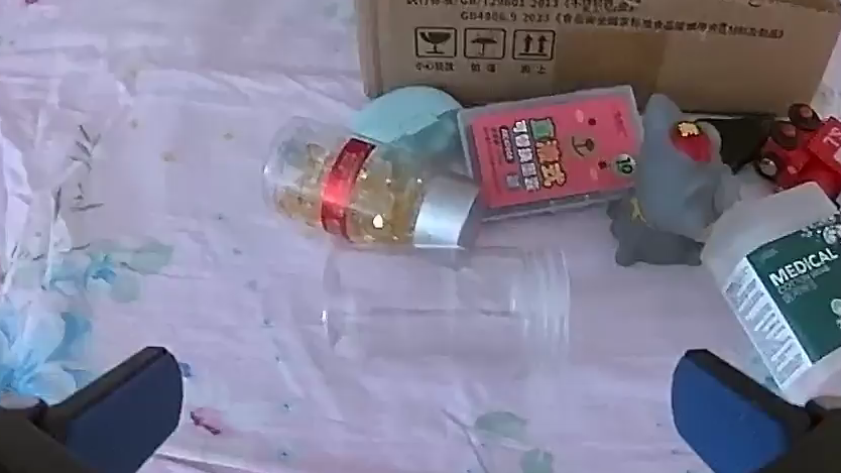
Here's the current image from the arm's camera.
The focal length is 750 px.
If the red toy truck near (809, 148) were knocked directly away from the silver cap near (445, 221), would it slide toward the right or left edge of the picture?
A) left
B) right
B
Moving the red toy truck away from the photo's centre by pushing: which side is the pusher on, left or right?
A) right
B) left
B
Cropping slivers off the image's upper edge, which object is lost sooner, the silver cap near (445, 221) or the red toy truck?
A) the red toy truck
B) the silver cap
A
